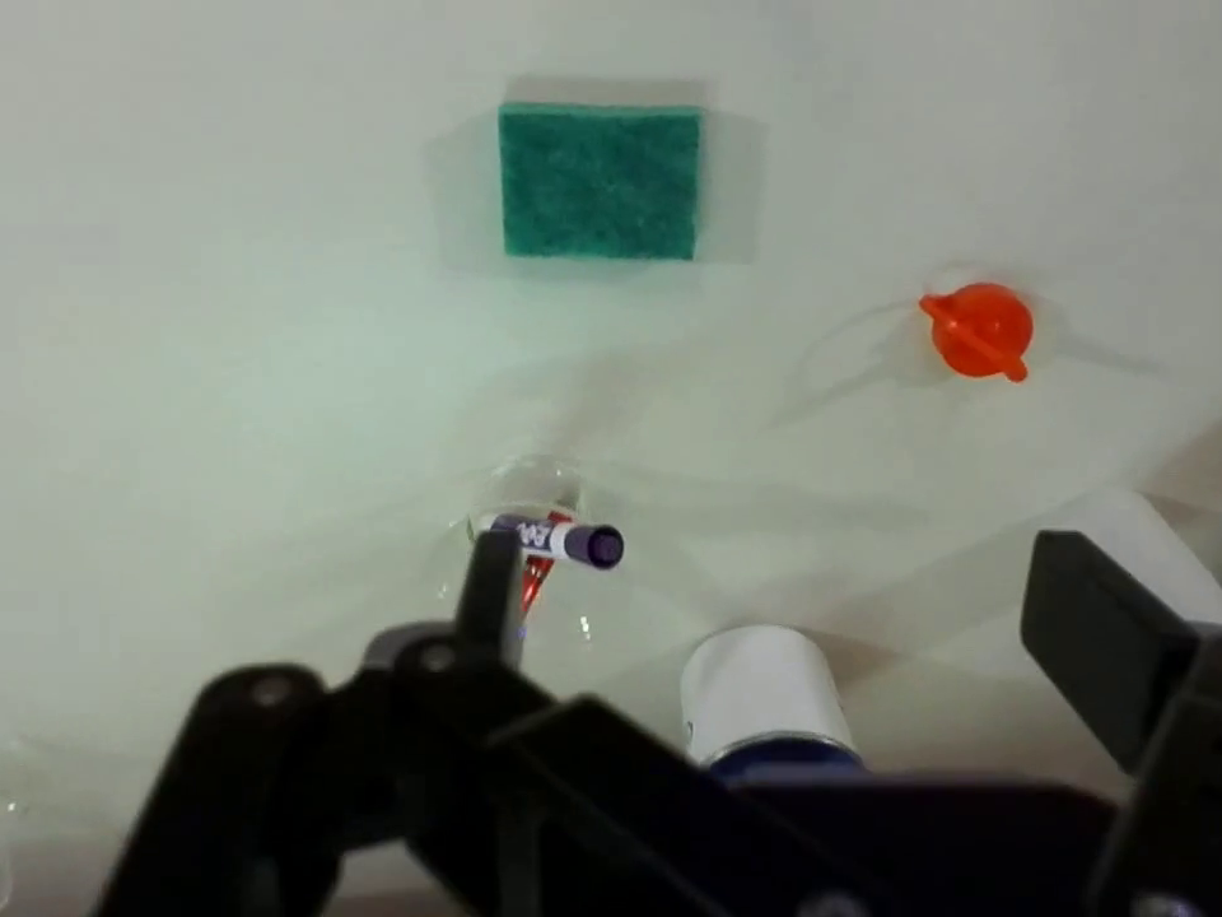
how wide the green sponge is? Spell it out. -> eight centimetres
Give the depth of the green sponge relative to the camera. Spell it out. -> forty centimetres
